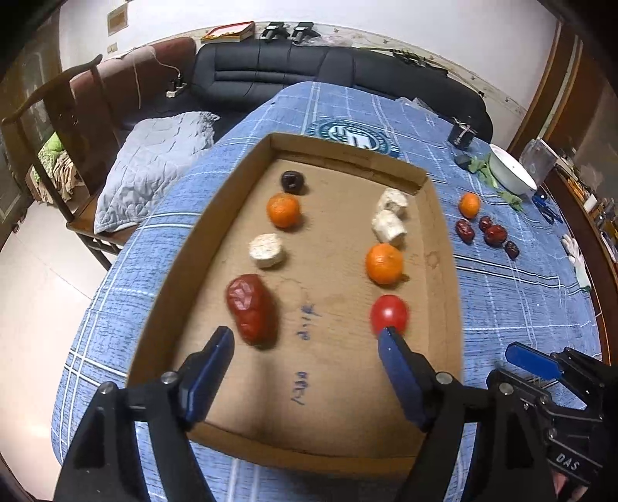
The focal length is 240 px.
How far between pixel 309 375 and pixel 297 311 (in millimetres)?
46

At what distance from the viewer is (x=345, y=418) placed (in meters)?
0.131

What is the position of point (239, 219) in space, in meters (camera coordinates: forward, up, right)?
(0.209, 0.043, -0.060)

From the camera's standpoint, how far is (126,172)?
18.49 inches

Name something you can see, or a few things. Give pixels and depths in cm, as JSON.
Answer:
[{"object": "box", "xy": [444, 270], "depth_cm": 17.9}, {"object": "dark sofa", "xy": [309, 73], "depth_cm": 92.7}, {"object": "dark fruit", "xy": [292, 180], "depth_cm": 22.5}, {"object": "white chunk", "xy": [267, 250], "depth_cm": 17.4}, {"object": "big red date", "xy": [252, 309], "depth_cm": 14.0}, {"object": "tomato", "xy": [389, 315], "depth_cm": 14.8}]

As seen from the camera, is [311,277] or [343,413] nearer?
[343,413]

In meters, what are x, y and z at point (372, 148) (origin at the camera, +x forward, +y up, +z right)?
(0.324, 0.181, 0.103)

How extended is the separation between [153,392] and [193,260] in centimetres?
11.4

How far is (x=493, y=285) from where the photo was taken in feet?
0.694

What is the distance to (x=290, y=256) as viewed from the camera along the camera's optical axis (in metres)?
0.192

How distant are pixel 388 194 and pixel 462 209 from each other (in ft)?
0.430

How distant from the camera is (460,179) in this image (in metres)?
0.323

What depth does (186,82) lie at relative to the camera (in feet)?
3.234

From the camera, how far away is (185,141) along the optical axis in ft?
1.906

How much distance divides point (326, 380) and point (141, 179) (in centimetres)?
62.2

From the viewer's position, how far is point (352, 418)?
131 mm

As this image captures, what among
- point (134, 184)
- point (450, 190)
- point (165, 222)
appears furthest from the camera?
point (134, 184)

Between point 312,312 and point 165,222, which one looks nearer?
point 312,312
